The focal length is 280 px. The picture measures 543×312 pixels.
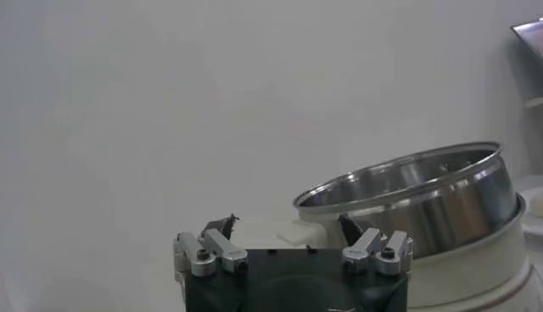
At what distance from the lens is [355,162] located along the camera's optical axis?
2.467 ft

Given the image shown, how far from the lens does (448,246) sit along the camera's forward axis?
29.6 cm

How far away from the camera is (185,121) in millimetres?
639

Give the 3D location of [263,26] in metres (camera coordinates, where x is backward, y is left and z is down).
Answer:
(-0.683, 0.023, -0.320)

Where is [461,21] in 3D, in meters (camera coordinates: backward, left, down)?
(-0.855, -0.583, -0.419)

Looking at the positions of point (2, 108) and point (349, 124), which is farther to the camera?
point (349, 124)

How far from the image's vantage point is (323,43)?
2.392ft

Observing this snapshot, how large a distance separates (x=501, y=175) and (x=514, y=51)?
0.884 meters

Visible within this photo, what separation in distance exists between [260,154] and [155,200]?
264 mm

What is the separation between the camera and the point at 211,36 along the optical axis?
65.0cm

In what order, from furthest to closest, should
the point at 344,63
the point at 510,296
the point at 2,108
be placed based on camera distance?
the point at 344,63
the point at 2,108
the point at 510,296

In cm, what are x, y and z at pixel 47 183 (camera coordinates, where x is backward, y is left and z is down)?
(-57.4, 46.9, 5.5)

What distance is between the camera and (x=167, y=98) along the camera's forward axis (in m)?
0.628

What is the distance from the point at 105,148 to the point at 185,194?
19.6cm

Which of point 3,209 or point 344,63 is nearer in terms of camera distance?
point 3,209

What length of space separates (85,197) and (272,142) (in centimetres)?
43.2

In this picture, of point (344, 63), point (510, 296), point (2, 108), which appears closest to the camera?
point (510, 296)

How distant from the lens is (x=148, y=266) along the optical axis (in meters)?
0.630

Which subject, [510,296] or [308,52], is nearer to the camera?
[510,296]

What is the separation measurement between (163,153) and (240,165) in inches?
7.01

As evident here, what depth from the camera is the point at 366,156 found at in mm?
761

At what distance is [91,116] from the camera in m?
0.589

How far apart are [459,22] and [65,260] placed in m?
1.230
